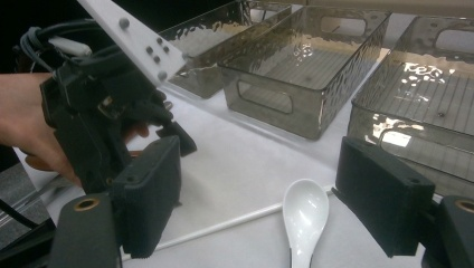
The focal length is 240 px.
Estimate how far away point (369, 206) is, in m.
0.081
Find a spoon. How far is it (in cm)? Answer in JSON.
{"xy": [305, 201], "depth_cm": 23.8}
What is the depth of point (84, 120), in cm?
15.9
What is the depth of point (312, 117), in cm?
28.3
